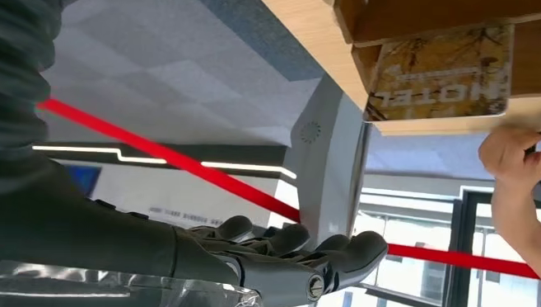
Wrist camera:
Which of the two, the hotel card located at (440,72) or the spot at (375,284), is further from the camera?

The farther one is the spot at (375,284).

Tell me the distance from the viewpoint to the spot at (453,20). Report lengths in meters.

The camera is 0.14 m from the spot at (453,20).

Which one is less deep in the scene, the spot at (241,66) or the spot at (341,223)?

The nearer one is the spot at (341,223).

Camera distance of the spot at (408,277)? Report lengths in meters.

Roughly 3.57 m.

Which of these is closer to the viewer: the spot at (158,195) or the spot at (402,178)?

Closer: the spot at (402,178)

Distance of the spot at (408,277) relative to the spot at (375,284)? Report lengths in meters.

Approximately 0.37 m.

